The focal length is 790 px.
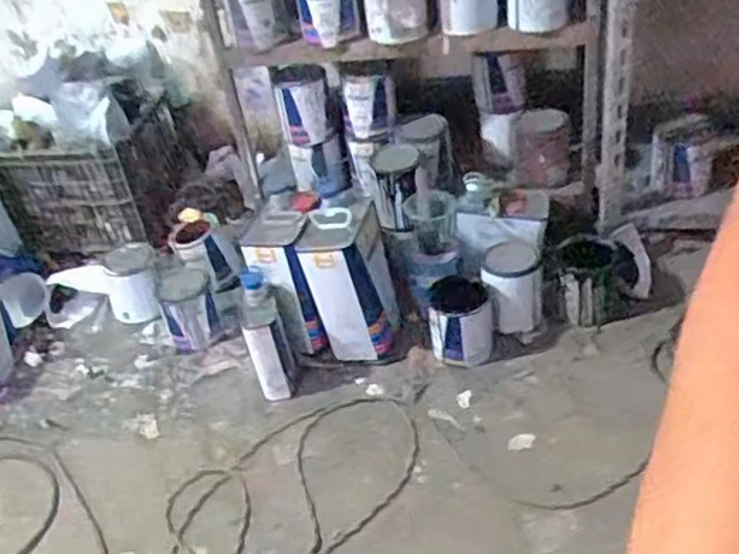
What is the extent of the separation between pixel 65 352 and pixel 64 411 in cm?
16.9

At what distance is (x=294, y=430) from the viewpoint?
51.09 inches

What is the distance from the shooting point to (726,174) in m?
1.489

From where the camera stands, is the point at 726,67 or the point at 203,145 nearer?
the point at 726,67

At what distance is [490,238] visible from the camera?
1.368m

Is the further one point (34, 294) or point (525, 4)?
point (34, 294)

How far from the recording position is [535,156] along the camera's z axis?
1431mm

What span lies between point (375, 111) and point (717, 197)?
0.655m

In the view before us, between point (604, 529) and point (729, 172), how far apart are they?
78.5 centimetres

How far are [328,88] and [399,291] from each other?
0.382m

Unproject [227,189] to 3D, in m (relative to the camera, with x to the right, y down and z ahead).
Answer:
(-0.330, -0.205, 1.848)

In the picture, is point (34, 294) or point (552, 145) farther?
point (34, 294)

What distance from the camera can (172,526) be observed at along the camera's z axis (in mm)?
1191

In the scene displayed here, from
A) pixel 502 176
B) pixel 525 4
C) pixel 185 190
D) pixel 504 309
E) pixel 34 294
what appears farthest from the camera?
pixel 185 190

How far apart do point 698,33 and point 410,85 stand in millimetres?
506

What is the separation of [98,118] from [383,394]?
868 millimetres

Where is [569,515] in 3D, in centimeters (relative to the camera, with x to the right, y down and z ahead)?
(27.8, 33.2, 110.5)

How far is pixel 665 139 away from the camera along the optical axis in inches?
54.73

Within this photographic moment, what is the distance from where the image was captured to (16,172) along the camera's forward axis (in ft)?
5.781

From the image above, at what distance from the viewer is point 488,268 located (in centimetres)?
129.5

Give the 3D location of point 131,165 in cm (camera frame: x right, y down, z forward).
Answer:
(-51.9, -24.4, 172.6)

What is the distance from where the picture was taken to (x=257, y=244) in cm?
126.9

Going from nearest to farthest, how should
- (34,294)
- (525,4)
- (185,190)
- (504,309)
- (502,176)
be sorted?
(525,4) → (504,309) → (502,176) → (34,294) → (185,190)
